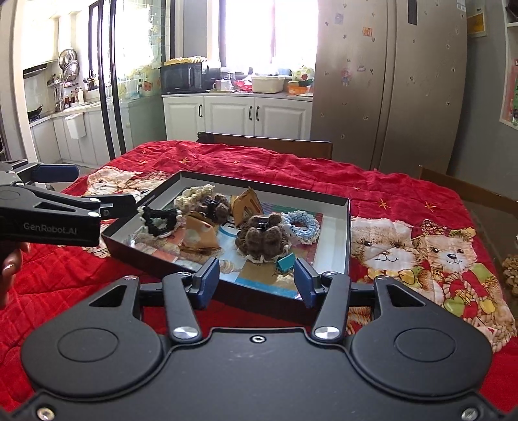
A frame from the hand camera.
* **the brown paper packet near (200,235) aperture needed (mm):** 42
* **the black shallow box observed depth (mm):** 317
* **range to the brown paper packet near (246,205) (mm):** 357
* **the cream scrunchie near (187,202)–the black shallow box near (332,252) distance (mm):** 234
